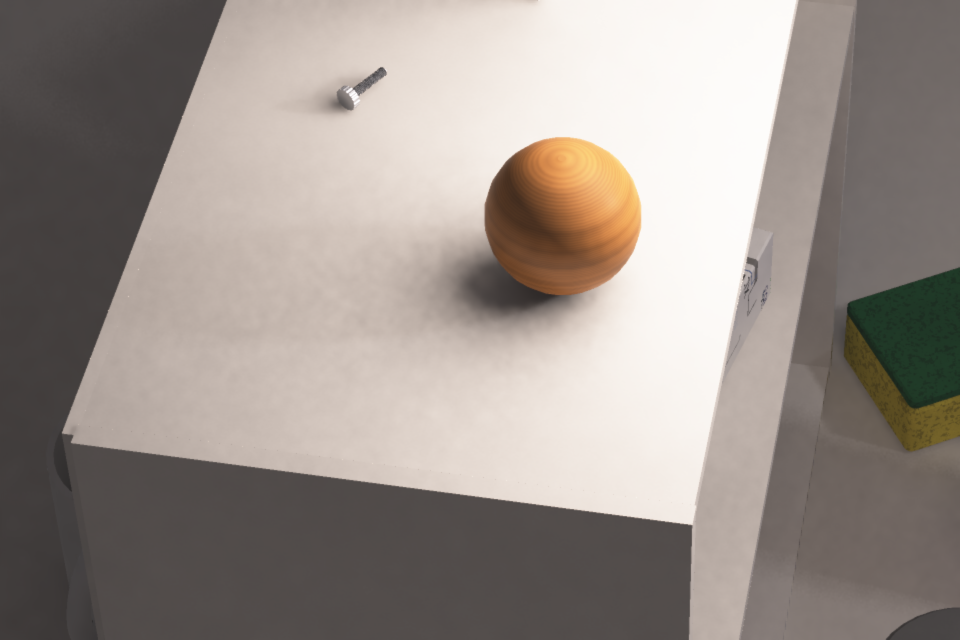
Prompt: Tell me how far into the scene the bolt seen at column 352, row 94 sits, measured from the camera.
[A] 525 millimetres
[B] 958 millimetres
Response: B

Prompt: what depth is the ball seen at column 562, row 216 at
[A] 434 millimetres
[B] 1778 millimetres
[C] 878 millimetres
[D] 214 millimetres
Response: C

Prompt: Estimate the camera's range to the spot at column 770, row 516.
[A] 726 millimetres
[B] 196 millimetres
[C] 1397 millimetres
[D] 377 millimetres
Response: C

